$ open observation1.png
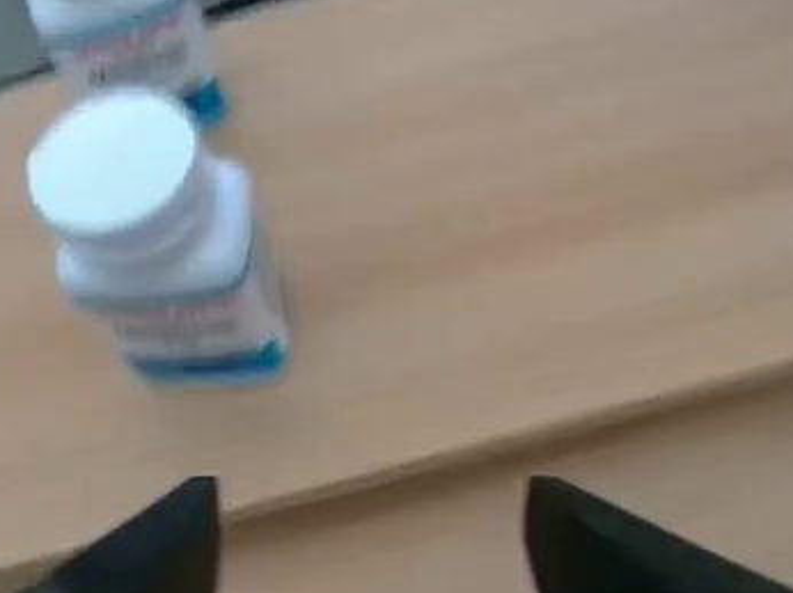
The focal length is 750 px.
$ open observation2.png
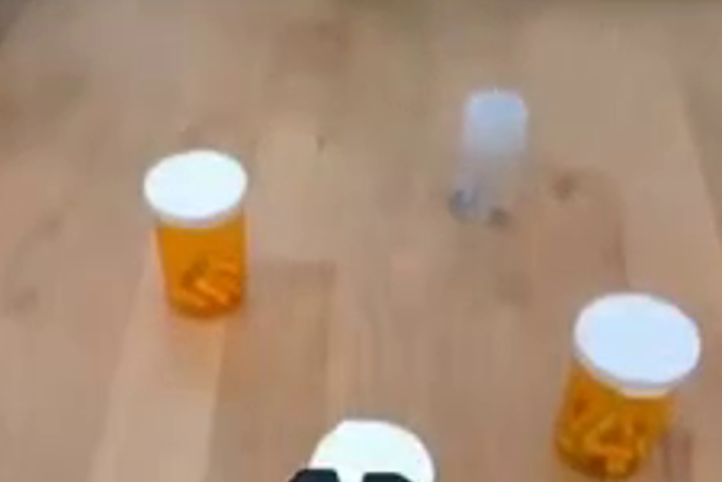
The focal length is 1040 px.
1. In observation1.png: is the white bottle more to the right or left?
left
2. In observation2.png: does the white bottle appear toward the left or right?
right
